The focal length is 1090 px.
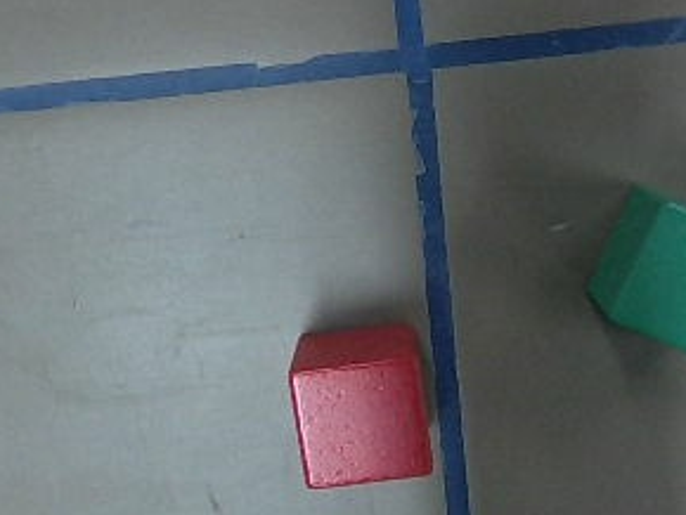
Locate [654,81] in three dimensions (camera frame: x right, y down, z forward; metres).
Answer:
(0.123, -0.070, 0.433)

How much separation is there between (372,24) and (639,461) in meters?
0.218

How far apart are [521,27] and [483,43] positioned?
16mm

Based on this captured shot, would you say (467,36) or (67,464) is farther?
(67,464)

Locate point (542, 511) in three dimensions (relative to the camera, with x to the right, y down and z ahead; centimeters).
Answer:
(8.7, 11.1, 47.5)

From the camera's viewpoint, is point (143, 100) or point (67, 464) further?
point (67, 464)

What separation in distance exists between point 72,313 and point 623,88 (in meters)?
0.244

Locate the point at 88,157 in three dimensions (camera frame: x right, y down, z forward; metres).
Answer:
(-0.103, -0.041, 0.447)

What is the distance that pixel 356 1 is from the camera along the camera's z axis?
0.430 metres

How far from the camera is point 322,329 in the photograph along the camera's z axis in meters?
0.460

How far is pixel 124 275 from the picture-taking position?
0.457 metres

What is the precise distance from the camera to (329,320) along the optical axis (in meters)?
0.459

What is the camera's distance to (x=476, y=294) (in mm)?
455

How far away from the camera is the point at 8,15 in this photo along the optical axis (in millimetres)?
435

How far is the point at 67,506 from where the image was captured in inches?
18.92

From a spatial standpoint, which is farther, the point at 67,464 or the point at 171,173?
the point at 67,464

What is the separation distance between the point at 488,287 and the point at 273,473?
124 mm

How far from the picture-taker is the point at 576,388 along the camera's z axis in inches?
18.20

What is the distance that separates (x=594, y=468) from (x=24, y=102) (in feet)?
0.929

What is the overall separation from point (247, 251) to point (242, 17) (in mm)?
94

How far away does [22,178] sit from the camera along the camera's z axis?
0.449 m
